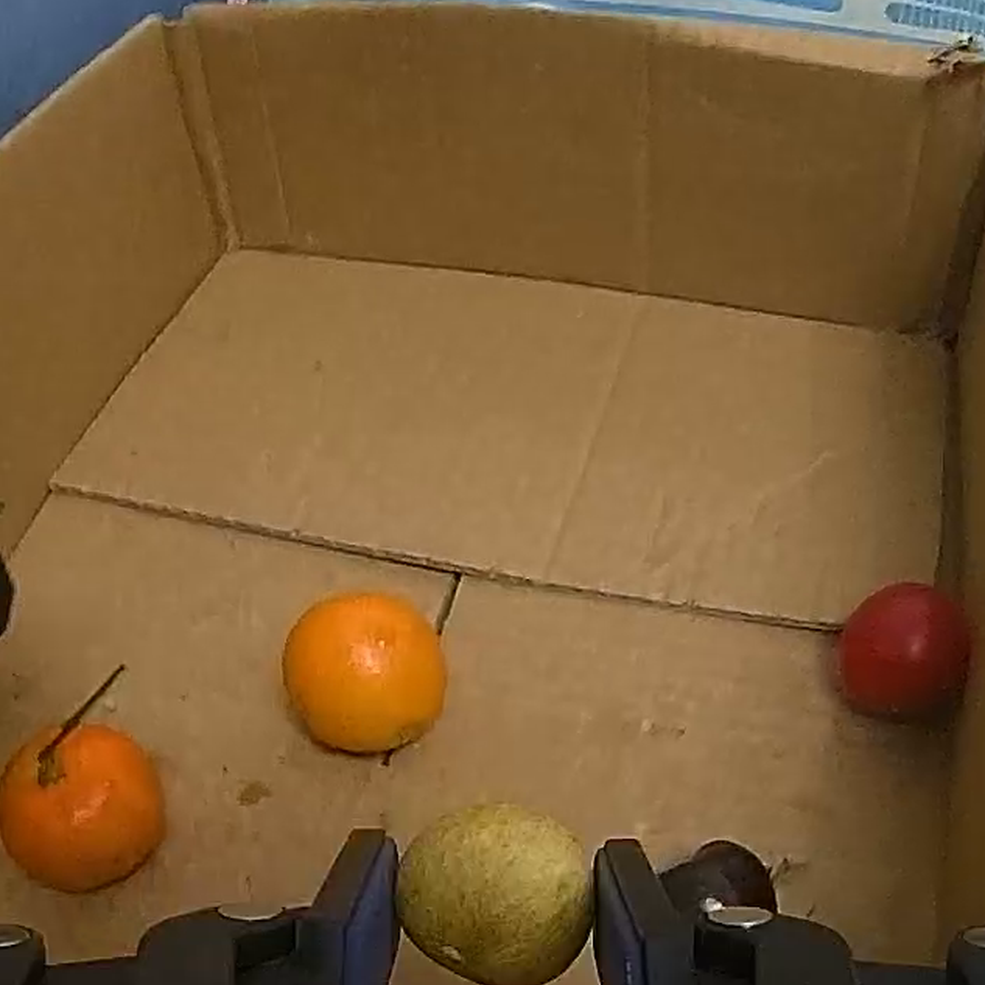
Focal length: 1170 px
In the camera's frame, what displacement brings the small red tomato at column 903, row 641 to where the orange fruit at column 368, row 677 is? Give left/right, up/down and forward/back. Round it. 13 centimetres left, 1 centimetre down, 1 centimetre forward
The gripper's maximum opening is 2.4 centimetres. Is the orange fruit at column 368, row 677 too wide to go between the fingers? yep
